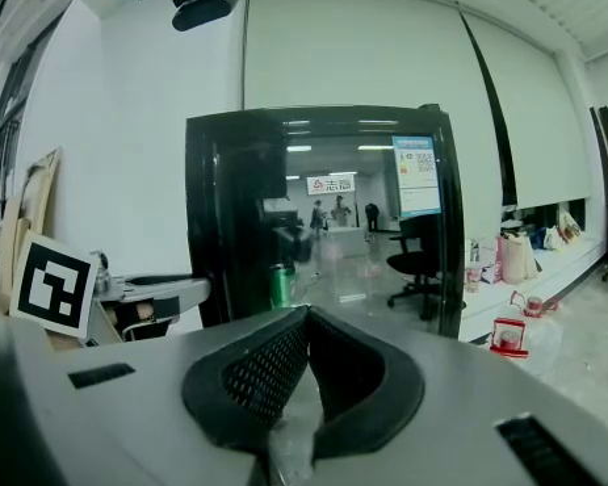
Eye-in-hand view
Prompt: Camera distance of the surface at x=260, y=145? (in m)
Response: Approximately 0.232 meters.

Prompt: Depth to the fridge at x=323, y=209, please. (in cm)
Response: About 25.3 centimeters.

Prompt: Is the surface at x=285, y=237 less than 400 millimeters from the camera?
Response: yes

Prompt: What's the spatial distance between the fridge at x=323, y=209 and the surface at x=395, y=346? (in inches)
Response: About 7.9 inches.

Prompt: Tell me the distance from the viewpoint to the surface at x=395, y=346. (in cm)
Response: Maybe 7.2 centimeters.

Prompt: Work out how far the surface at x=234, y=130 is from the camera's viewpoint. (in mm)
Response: The surface at x=234, y=130 sits about 224 millimeters away.

